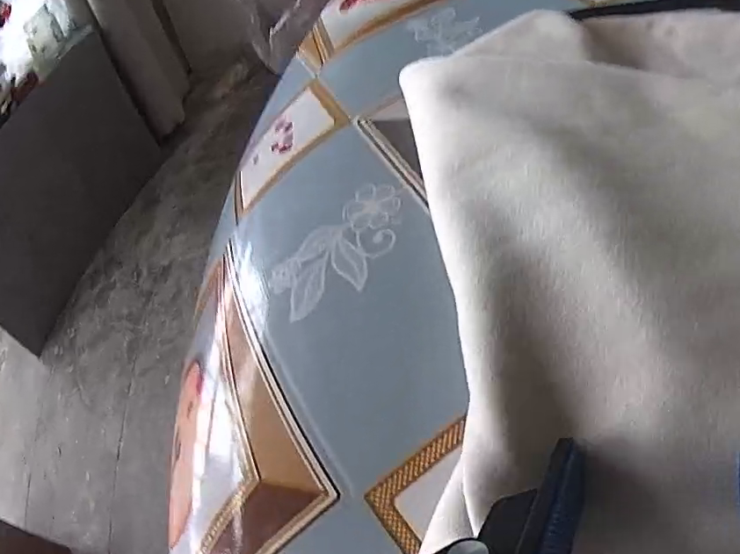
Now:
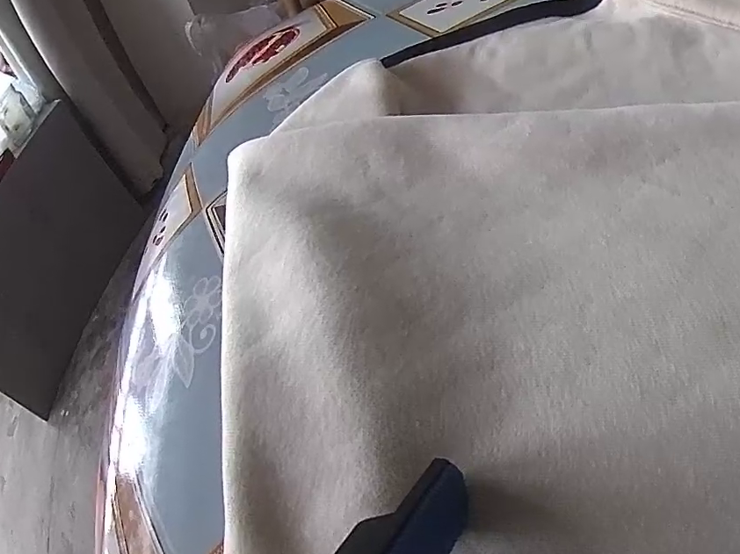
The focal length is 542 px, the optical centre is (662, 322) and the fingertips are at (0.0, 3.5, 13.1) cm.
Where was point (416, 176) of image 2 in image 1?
[641, 121]
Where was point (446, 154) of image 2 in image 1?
[666, 108]
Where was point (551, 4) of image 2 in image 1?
out of view
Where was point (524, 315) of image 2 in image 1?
out of view
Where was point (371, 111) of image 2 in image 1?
[576, 56]
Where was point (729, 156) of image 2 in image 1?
out of view
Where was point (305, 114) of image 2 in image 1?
[493, 46]
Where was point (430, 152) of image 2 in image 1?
[651, 103]
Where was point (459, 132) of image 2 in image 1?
[675, 92]
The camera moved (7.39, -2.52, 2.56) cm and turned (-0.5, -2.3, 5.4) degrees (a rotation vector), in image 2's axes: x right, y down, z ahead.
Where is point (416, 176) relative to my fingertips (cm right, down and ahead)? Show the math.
In image 1: (641, 121)
Lens distortion: too large to triangulate
Estimated depth ≈ 16.0 cm
Right of the camera ≈ -8.1 cm
Down from the camera ≈ -4.8 cm
Offset = (right, down, depth) − fingertips = (-8.1, -4.8, 16.0) − (0.0, 3.5, 13.1) = (-8.1, -8.3, 2.9) cm
Between the fingers? no
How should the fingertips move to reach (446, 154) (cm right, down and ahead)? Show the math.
In image 1: (666, 108)
Lens distortion: too large to triangulate
Estimated depth ≈ 16.5 cm
Right of the camera ≈ -7.3 cm
Down from the camera ≈ -5.6 cm
Offset = (right, down, depth) − fingertips = (-7.3, -5.6, 16.5) − (0.0, 3.5, 13.1) = (-7.3, -9.1, 3.4) cm
Between the fingers? no
